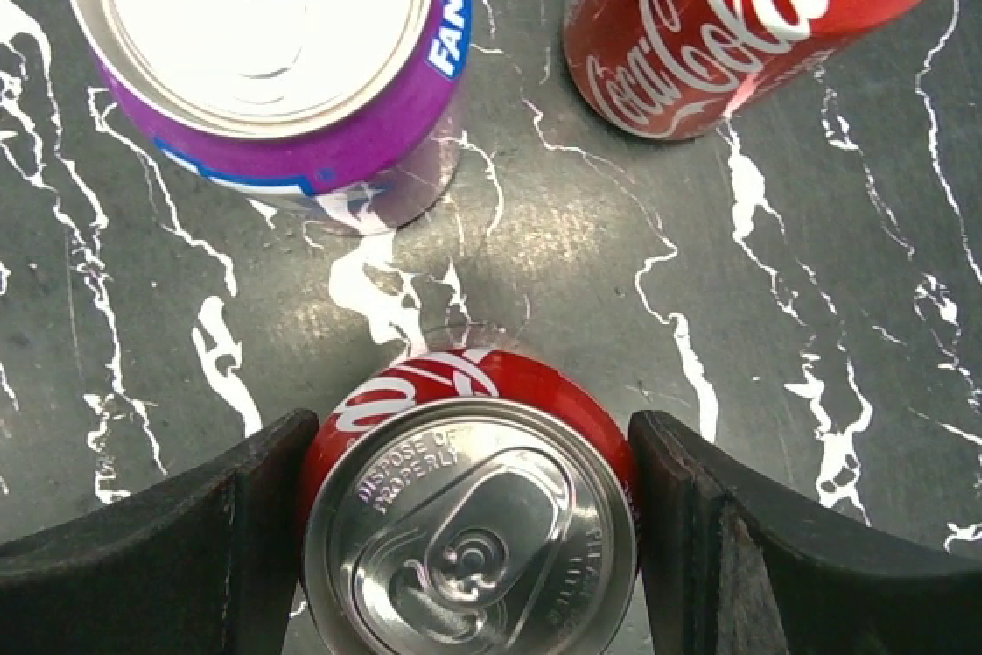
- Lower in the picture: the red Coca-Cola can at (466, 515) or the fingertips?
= the red Coca-Cola can at (466, 515)
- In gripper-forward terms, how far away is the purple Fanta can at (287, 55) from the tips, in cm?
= 1.8
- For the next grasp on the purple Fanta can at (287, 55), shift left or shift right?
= left
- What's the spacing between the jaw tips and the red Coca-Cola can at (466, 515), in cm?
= 4.3
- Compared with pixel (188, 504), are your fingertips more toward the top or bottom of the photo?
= top
